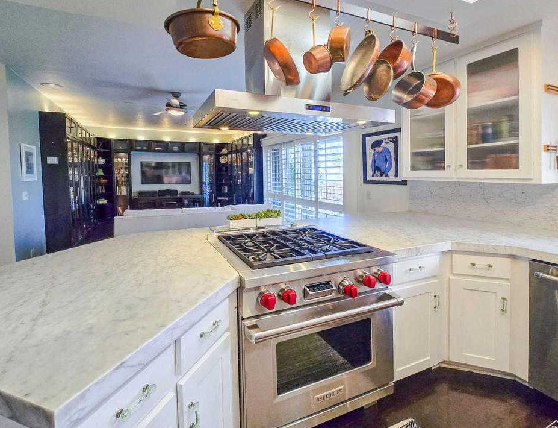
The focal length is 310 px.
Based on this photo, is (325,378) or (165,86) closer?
(325,378)

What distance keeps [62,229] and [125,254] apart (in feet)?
11.8

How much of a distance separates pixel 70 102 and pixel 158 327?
214 inches

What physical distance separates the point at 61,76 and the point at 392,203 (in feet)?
13.1

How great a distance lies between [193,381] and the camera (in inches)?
39.7

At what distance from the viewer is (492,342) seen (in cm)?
184

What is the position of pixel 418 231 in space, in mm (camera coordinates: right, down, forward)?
(930, 116, 2132)

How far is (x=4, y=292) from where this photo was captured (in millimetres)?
1099

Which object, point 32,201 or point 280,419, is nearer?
point 280,419

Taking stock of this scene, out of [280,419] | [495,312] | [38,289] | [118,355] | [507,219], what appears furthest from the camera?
[507,219]

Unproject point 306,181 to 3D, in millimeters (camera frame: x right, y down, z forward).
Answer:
(437, -534, 5144)

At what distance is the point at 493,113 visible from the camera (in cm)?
216

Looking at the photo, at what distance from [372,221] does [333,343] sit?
1.29 meters

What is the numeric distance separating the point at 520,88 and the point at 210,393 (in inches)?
95.7

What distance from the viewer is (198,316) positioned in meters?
0.99

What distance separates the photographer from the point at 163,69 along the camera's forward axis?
10.9 feet

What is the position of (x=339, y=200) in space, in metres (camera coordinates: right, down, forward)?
(0.80, -0.18, 4.17)

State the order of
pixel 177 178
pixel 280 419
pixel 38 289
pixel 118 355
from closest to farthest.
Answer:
pixel 118 355 < pixel 38 289 < pixel 280 419 < pixel 177 178

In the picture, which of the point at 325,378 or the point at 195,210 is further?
the point at 195,210

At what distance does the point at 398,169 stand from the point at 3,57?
4040mm

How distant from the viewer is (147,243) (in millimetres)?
1898

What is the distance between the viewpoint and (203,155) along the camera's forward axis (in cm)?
863

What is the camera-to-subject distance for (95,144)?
7231 millimetres
